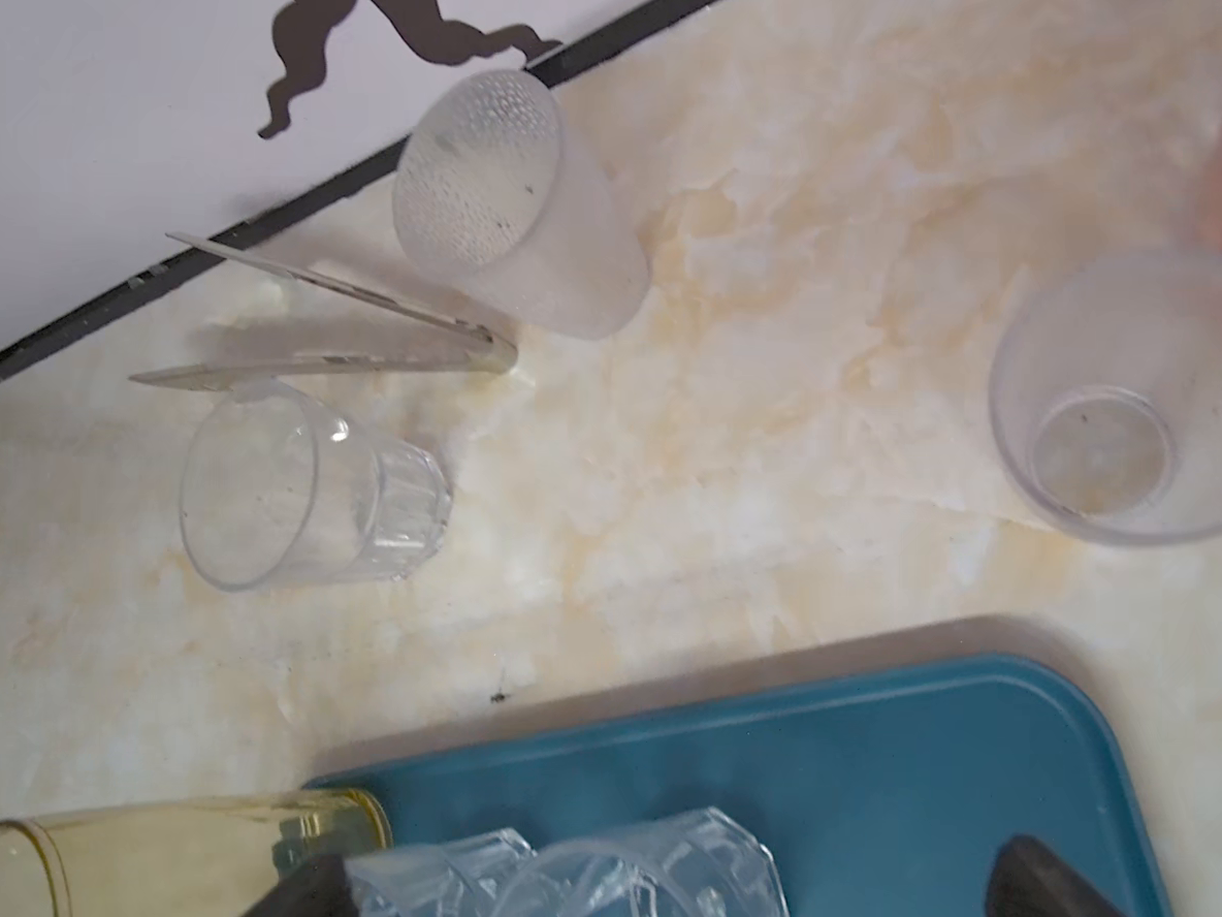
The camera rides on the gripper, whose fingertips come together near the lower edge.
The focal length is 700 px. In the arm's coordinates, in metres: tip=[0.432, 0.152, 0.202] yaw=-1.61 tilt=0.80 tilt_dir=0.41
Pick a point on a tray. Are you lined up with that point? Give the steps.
Tray: at (881, 775)
Going straight down, the gripper lands at: (880, 755)
Gap right in the picture ≈ 0.000 m
Gap up in the picture ≈ -0.006 m
Picture right, in the arm's axes = (cos(yaw), sin(yaw)) = (cos(-1.61), sin(-1.61)) = (-0.039, -0.999)
Picture up, in the arm's axes = (-sin(yaw), cos(yaw)) = (0.999, -0.039)
Move = gap right × picture right + gap up × picture up = 0.000 × (-0.039, -0.999) + (-0.006) × (0.999, -0.039) = (-0.006, 0.000) m
New position = tip + move = (0.432, 0.152) + (-0.006, 0.000) = (0.426, 0.152) m
Length of the move = √((-0.006)² + 0.000²) = 0.006 m
Lined up (within 0.02 m)? 0.006 < 0.02, so yes
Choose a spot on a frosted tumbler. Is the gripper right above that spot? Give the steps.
Frosted tumbler: at (531, 189)
Going straight down, the gripper lands at: (880, 755)
Gap right in the picture ≈ -0.100 m
Gap up in the picture ≈ 0.187 m
Picture right, in the arm's axes = (cos(yaw), sin(yaw)) = (cos(-1.61), sin(-1.61)) = (-0.039, -0.999)
Picture up, in the arm's axes = (-sin(yaw), cos(yaw)) = (0.999, -0.039)
Move = gap right × picture right + gap up × picture up = -0.100 × (-0.039, -0.999) + 0.187 × (0.999, -0.039) = (0.191, 0.093) m
New position = tip + move = (0.432, 0.152) + (0.191, 0.093) = (0.623, 0.245) m
Length of the move = √(0.191² + 0.093²) = 0.212 m
Lined up (within 0.02 m)? 0.212 ≥ 0.02, so no
